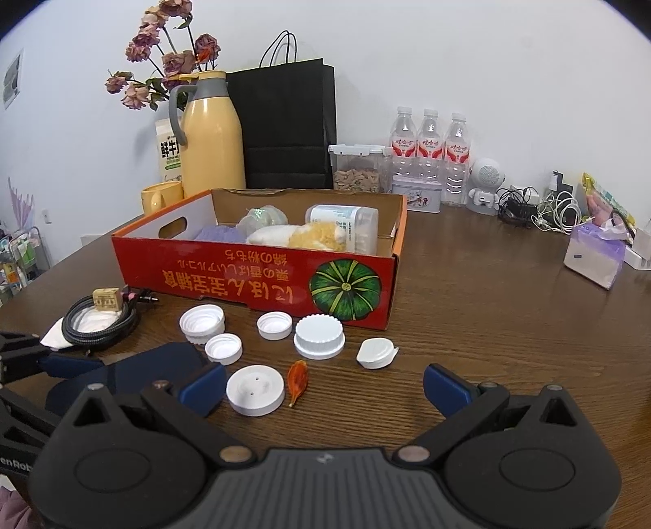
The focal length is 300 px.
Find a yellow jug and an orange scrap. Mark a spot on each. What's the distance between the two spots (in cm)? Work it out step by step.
Yellow jug: pixel (211, 134), depth ≈ 49.8 cm
Orange scrap: pixel (298, 377), depth ≈ 20.0 cm
Difference in the image plane ≈ 41.7 cm
Depth difference = 49.8 − 20.0 = 29.8 cm
Total distance = √(difference in the image plane² + depth difference²) = √(41.7² + 29.8²) = 51.3 cm
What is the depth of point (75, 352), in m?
0.219
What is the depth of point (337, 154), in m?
0.575
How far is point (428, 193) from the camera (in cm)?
56.9
